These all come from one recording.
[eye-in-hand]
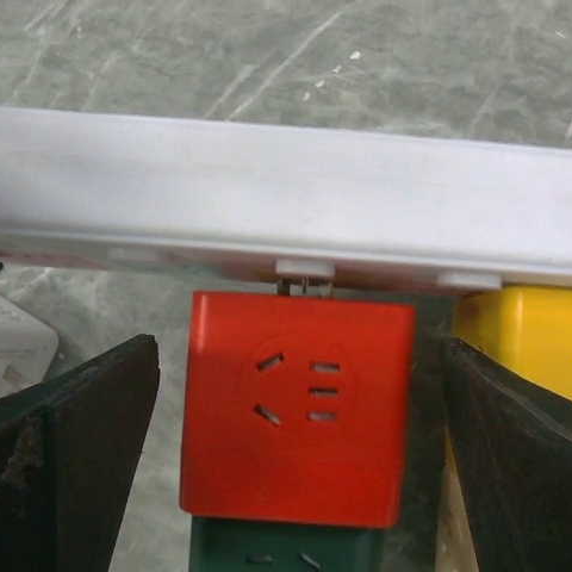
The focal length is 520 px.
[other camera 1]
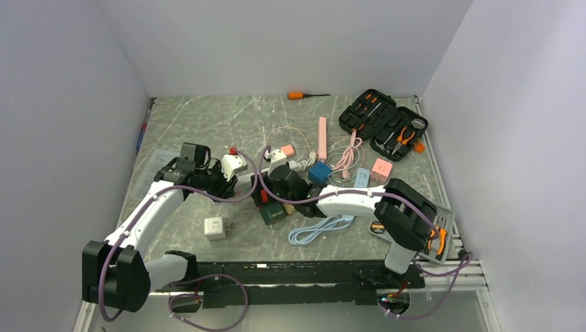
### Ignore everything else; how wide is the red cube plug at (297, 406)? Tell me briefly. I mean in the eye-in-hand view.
The width across the red cube plug at (297, 406) works out to 5.8 cm.

